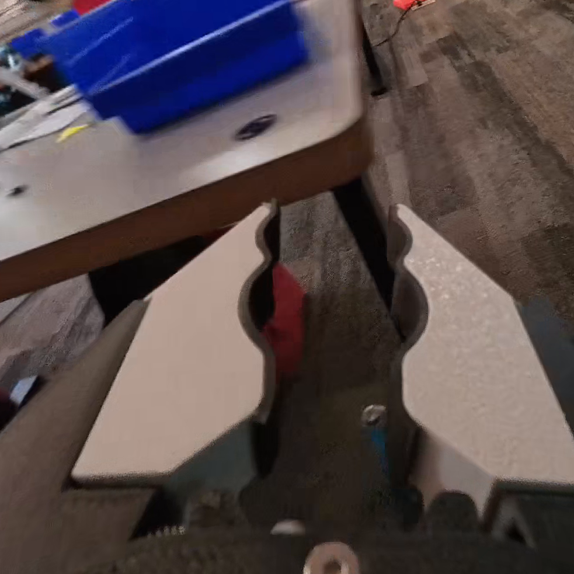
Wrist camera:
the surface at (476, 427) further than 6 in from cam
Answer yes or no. No
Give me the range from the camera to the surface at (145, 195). 0.322 m
